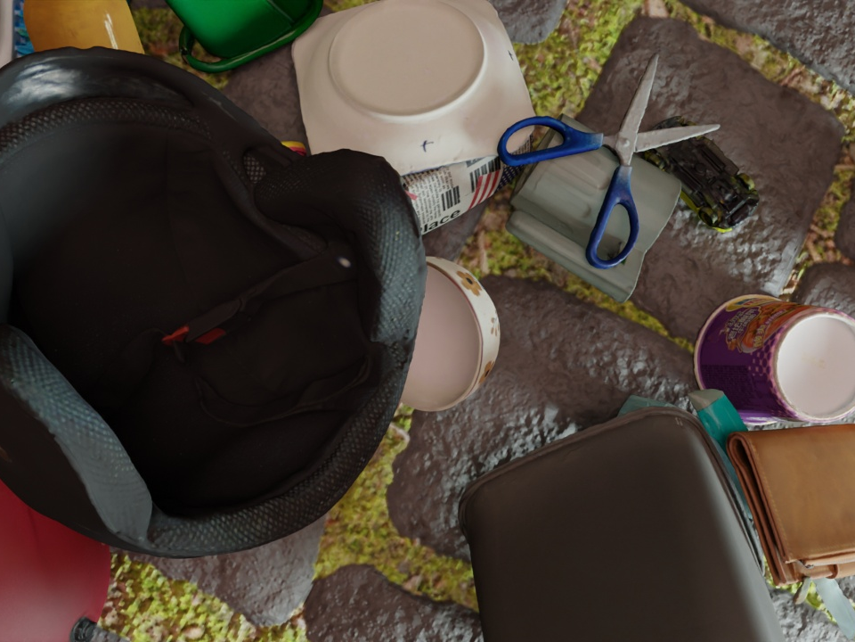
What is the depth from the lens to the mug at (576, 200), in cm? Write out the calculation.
Edges: (527, 167), (656, 240)
True span across the line of sight ≈ 11.0 cm
Span in the image = sqrt((656 - 527)^2 + (240 - 167)^2) = 148 px
Focal length ≈ 820 px
Distance = focal length * true span / span in the image = 820 * 11.0 / 148 = 60.9 cm
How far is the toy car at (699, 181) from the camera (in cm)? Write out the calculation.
Edges: (654, 126), (746, 219)
True span across the line of sight ≈ 10.6 cm
Span in the image = sqrt((746 - 654)^2 + (219 - 126)^2) = 131 px
Distance = focal length * true span / span in the image = 820 * 10.6 / 131 = 66.4 cm
